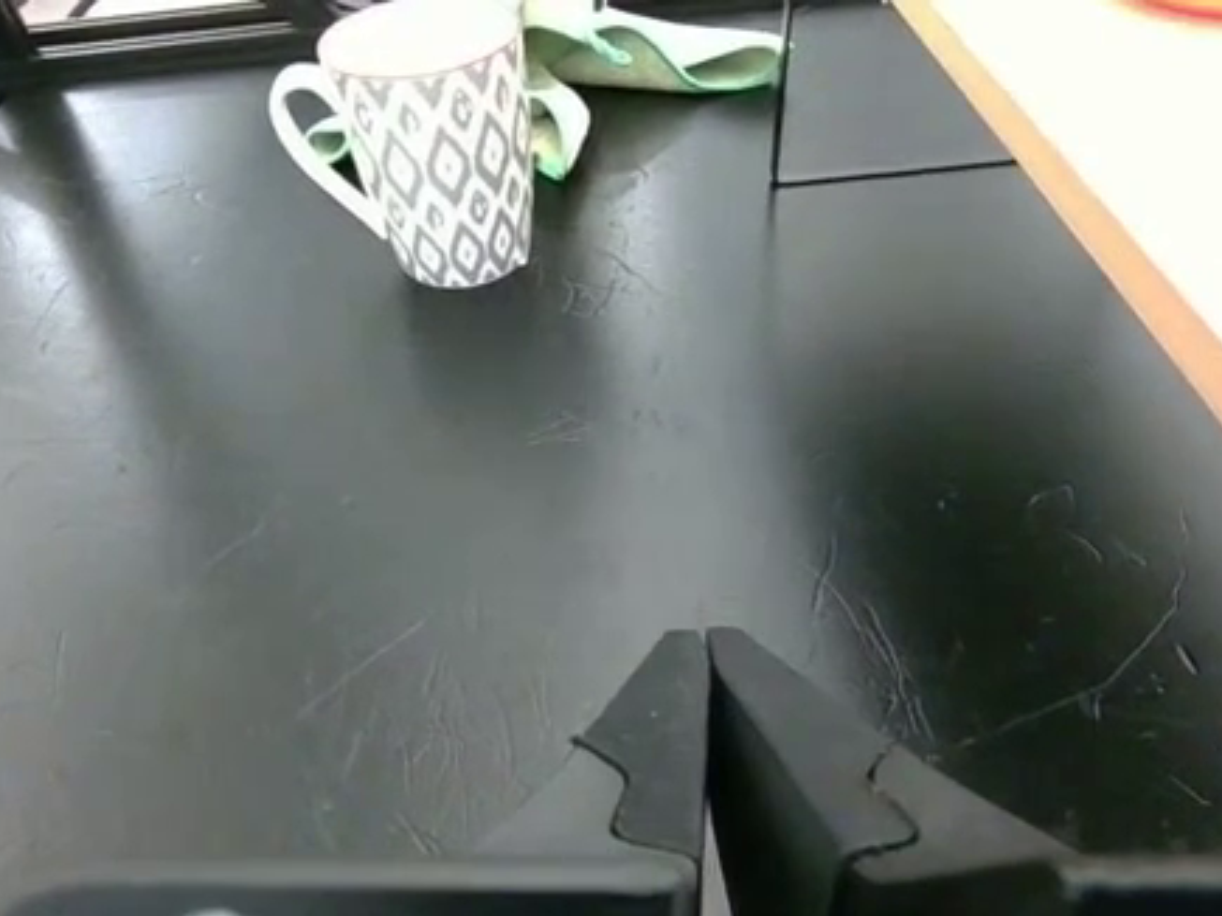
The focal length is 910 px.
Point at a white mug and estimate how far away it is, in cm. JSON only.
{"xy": [417, 71], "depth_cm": 35.0}
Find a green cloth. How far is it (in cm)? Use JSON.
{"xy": [611, 46], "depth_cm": 52.4}
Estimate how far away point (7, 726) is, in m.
0.285
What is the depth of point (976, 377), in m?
0.361
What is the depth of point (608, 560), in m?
0.312
